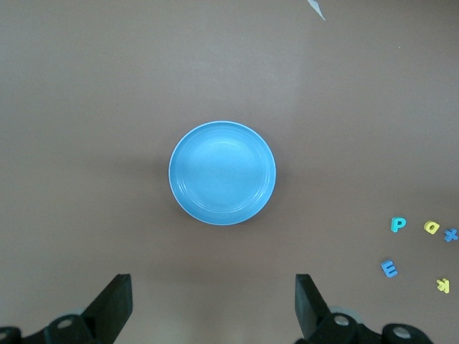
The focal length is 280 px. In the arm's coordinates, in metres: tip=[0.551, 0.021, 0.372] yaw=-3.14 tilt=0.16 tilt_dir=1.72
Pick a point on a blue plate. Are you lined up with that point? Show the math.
Blue plate: pixel (223, 173)
Spot straight below the gripper: (221, 159)
Offset right in the image ≈ 0.003 m
Offset up in the image ≈ -0.028 m
Image right, in the arm's axes = (cos(yaw), sin(yaw)) = (cos(-3.14), sin(-3.14)) = (-1.000, -0.002)
Image up, in the arm's axes = (-sin(yaw), cos(yaw)) = (0.002, -1.000)
Move = offset right × image right + offset up × image up = 0.003 × (-1.000, -0.002) + (-0.028) × (0.002, -1.000) = (-0.003, 0.028) m
Goal = tip + move = (0.551, 0.021) + (-0.003, 0.028) = (0.548, 0.049) m
Length of the move = √((-0.003)² + 0.028²) = 0.028 m
Lined up (within 0.02 m)? 0.028 ≥ 0.02, so no
